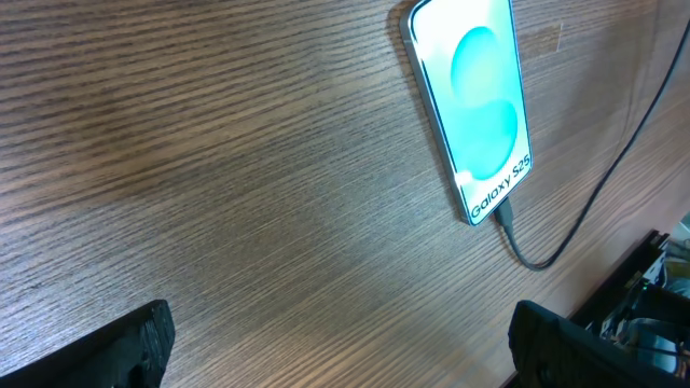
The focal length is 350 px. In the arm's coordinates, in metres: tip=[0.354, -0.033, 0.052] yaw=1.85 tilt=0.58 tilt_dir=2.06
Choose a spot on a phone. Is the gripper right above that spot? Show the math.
Phone: at (458, 31)
Going straight down, the gripper lands at: (257, 228)
Error right in the image ≈ 0.105 m
Error up in the image ≈ 0.082 m
Image right, in the arm's axes = (cos(yaw), sin(yaw)) = (cos(1.85), sin(1.85)) = (-0.276, 0.961)
Image up, in the arm's axes = (-sin(yaw), cos(yaw)) = (-0.961, -0.276)
Move = error right · image right + error up · image up = 0.105 · (-0.276, 0.961) + 0.082 · (-0.961, -0.276) = (-0.108, 0.078) m
Target = tip + move = (0.354, -0.033) + (-0.108, 0.078) = (0.246, 0.045) m
Distance to move = √((-0.108)² + 0.078²) = 0.133 m
Lined up (within 0.02 m)? 0.133 ≥ 0.02, so no
